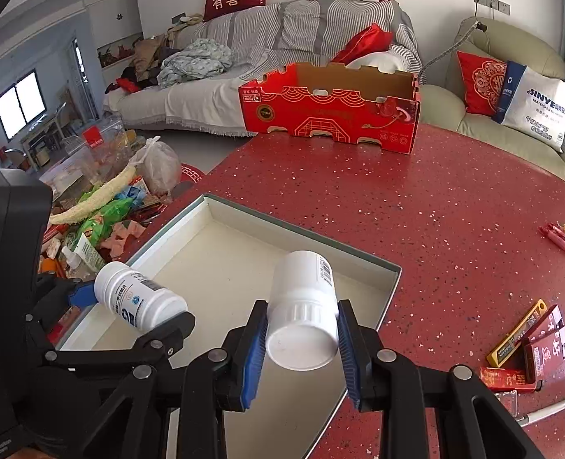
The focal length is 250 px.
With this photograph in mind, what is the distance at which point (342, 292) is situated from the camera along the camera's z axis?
19.7cm

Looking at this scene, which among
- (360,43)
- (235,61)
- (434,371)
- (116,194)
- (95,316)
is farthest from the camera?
(235,61)

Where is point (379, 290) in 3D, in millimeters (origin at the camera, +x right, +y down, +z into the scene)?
(78, 48, 189)

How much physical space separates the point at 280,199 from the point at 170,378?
0.245 meters

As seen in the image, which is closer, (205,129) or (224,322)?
(224,322)

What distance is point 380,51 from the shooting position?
888 millimetres

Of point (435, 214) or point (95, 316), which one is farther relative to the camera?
point (435, 214)

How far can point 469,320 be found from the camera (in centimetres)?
16.0

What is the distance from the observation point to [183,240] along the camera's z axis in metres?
0.252

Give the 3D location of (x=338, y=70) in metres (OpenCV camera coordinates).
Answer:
(0.118, -0.364, 0.485)

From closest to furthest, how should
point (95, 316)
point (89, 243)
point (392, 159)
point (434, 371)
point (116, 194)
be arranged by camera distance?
point (434, 371) < point (95, 316) < point (392, 159) < point (89, 243) < point (116, 194)

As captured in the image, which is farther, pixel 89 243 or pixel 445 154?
pixel 89 243

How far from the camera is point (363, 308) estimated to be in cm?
18.3

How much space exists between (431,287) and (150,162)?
68.1 centimetres

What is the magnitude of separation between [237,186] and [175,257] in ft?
0.421

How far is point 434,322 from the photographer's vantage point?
0.549 ft

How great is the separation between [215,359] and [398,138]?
0.368 meters

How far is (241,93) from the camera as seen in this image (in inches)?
15.19

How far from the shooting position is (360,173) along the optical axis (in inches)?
12.34

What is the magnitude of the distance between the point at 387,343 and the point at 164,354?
151 millimetres

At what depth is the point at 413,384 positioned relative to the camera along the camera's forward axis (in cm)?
5.6

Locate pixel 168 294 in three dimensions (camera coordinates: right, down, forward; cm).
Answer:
(-7.2, 4.0, 14.4)

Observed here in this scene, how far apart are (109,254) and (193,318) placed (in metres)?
0.420
